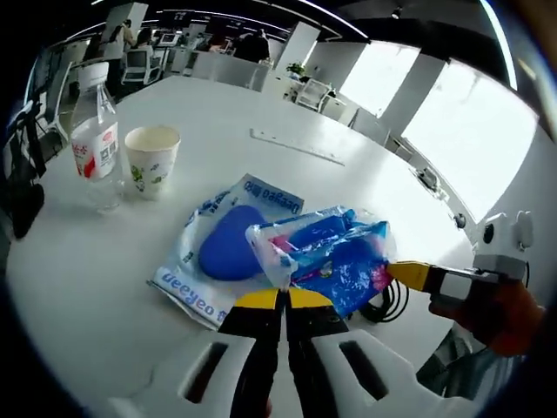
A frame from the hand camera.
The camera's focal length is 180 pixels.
distance from the tabletop at (x=366, y=173) to the spot at pixel (x=184, y=179) = 22 inches
the tabletop at (x=366, y=173) depth from viewpoint = 23 inches
range the spot at pixel (x=344, y=297) to the spot at pixel (x=377, y=321) = 5 inches
the spot at pixel (x=235, y=104) camera range = 22 inches
